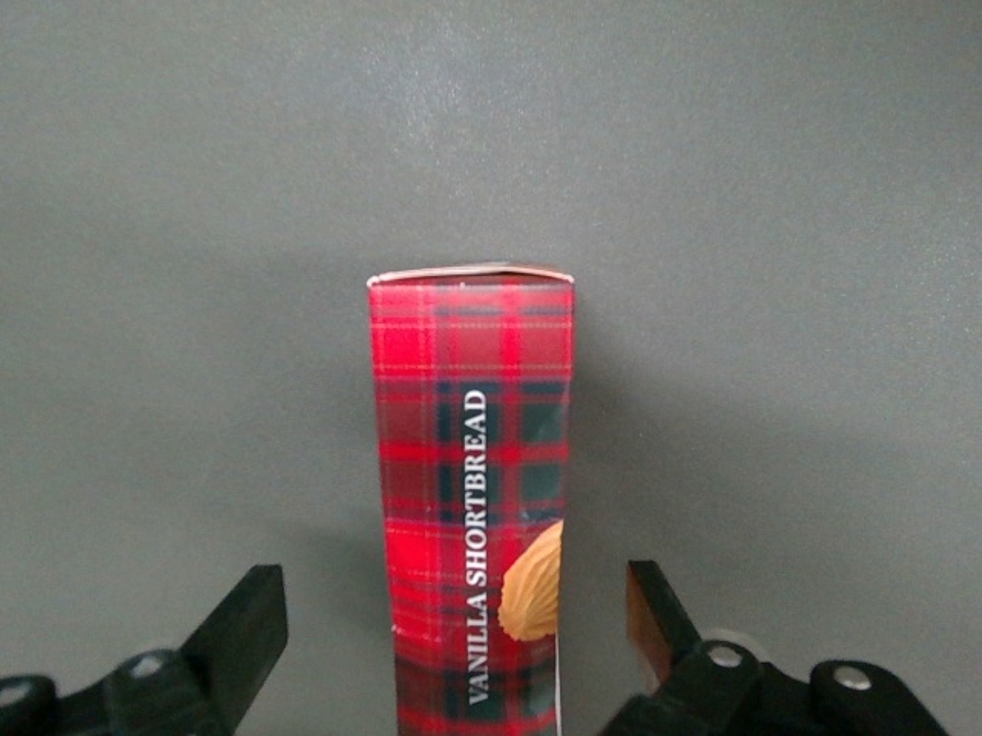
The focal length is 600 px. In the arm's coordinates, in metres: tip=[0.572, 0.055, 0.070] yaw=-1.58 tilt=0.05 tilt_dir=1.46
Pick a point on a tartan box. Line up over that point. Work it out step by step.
Tartan box: at (471, 341)
Going straight down, the gripper lands at: (451, 566)
Gap right in the image ≈ 0.009 m
Gap up in the image ≈ 0.066 m
Image right, in the arm's axes = (cos(yaw), sin(yaw)) = (cos(-1.58), sin(-1.58)) = (-0.009, -1.000)
Image up, in the arm's axes = (-sin(yaw), cos(yaw)) = (1.000, -0.009)
Move = gap right × image right + gap up × image up = 0.009 × (-0.009, -1.000) + 0.066 × (1.000, -0.009) = (0.066, -0.010) m
Target = tip + move = (0.572, 0.055) + (0.066, -0.010) = (0.638, 0.045) m
Distance to move = √(0.066² + (-0.010)²) = 0.067 m
Lined up before moving (within 0.02 m)? 0.067 ≥ 0.02, so no
